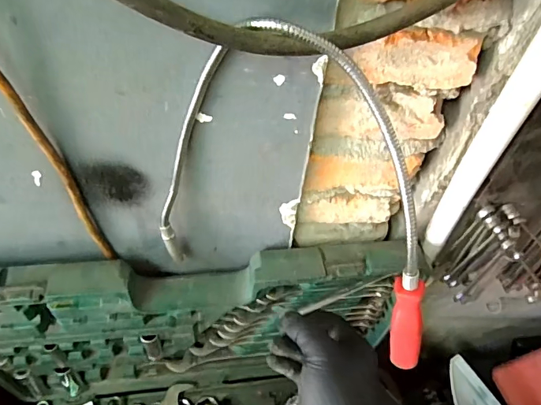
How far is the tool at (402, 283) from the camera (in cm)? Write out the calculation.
Edge pixels: (249, 19), (414, 367)
Physical span parallel to the image plane ≈ 29.6 cm
Span in the image = sqrt((414 - 249)^2 + (367 - 19)^2) = 385 px
Focal length ≈ 440 px
Depth = focal length * physical span / span in the image = 440 * 29.6 / 385 = 33.8 cm
